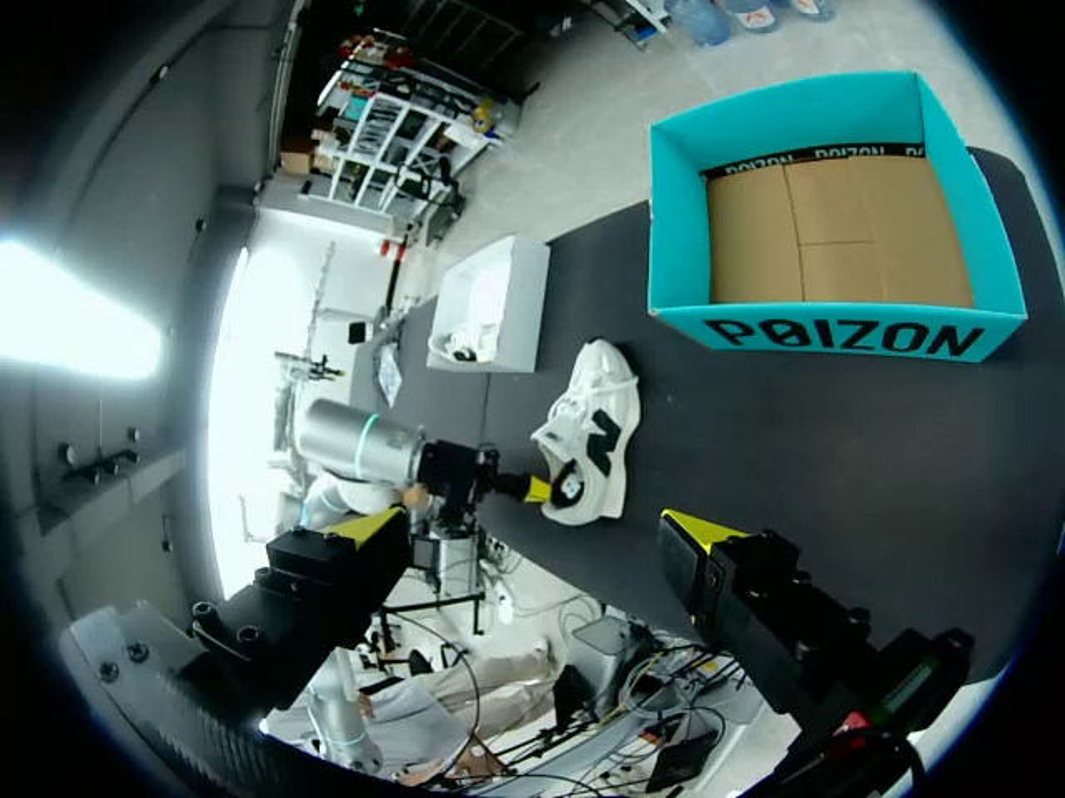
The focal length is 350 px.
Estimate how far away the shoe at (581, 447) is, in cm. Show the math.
Real span ~ 28.6 cm
Edges: (567, 525), (602, 340)
Span in the image = sqrt((602 - 567)**2 + (525 - 340)**2) = 188 px
Depth = focal length * real span / span in the image = 350 * 28.6 / 188 = 53.2 cm
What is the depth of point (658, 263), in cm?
35.1
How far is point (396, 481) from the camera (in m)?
0.445
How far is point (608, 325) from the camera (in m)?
0.595
